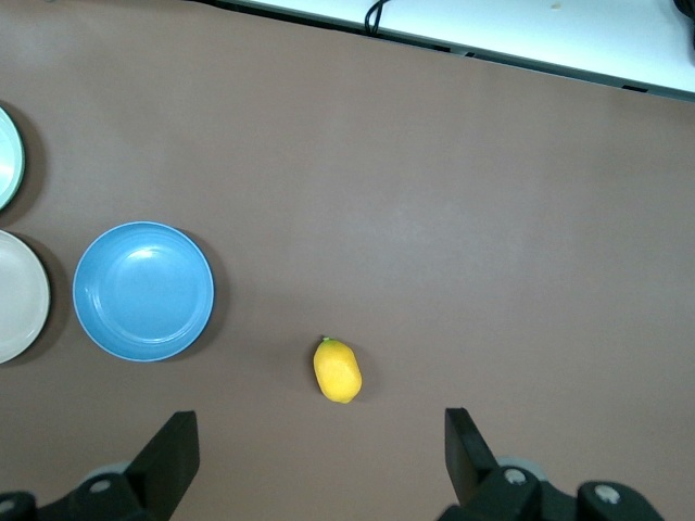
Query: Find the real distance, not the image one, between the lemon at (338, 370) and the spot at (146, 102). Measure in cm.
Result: 47.6 cm
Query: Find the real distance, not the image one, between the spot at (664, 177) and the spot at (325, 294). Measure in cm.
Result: 53.3 cm
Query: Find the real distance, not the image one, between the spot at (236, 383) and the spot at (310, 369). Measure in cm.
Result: 11.0 cm
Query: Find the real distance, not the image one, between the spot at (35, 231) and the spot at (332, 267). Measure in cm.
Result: 44.0 cm
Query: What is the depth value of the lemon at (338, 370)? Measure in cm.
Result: 55.6 cm
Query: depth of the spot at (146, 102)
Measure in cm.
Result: 61.2 cm
